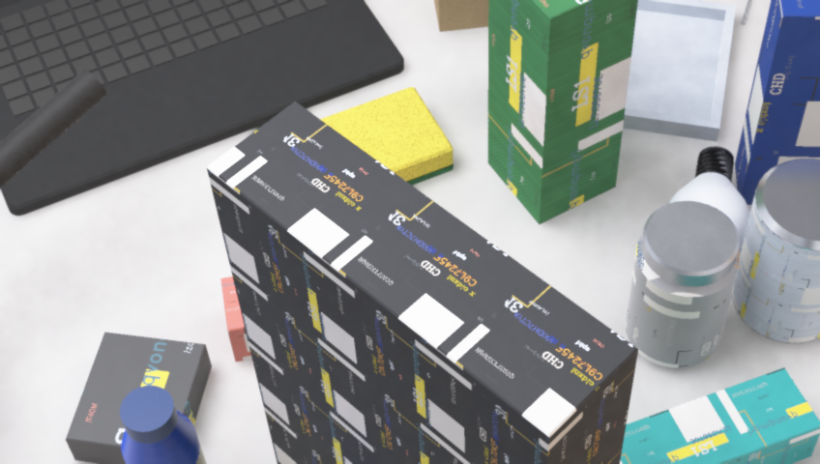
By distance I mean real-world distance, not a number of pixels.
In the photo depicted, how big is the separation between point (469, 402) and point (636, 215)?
1.460 ft

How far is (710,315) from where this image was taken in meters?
0.866

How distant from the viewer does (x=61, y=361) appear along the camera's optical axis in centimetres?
93.9

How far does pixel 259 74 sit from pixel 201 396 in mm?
287

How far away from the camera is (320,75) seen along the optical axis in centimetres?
107.8

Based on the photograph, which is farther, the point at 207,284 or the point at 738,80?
the point at 738,80

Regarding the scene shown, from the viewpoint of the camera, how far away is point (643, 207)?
100.0 cm

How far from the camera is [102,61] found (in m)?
1.096

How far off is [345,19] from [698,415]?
17.78 inches

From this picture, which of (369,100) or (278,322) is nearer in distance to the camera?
(278,322)

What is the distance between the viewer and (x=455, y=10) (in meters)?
1.102

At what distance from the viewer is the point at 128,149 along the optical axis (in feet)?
3.409

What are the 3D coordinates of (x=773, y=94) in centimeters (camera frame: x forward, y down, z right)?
(90.7, -9.0, 23.8)

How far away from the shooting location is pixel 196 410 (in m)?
0.905

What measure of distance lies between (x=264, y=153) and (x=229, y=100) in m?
0.436

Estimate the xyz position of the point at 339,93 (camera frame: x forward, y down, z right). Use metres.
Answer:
(1.075, -0.108, -0.054)

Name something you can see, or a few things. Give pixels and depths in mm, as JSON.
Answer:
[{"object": "jar", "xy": [682, 283], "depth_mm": 841}, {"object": "tray", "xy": [679, 68], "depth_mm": 1080}]
